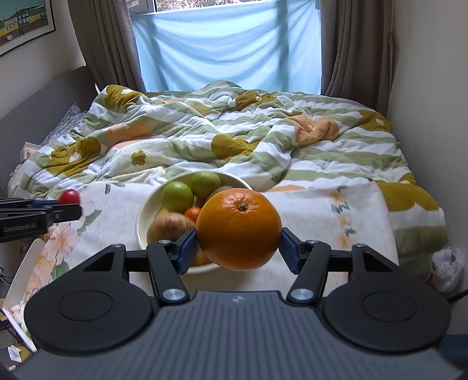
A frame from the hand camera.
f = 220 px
Is the large orange @ (237, 223) skinnier than 3.5 cm? True or false?
=> false
Compared with the white bowl @ (151, 206), is the large orange @ (237, 223) on the right or the left in the picture?
=> right
Depth from the camera, the white bowl @ (151, 206) as reference: is the large orange @ (237, 223) closer or farther?
=> closer
